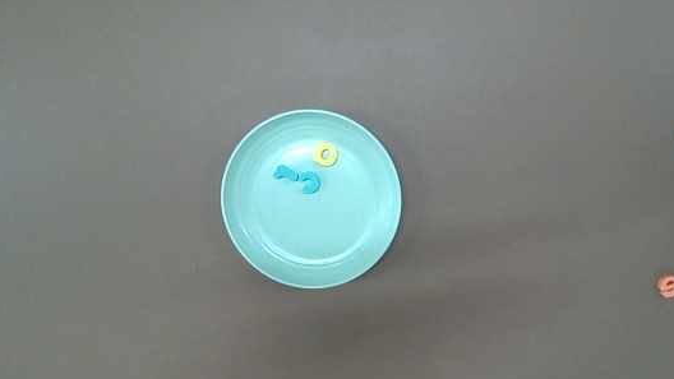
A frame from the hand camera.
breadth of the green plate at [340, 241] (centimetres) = 19.8
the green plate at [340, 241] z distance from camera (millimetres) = 567
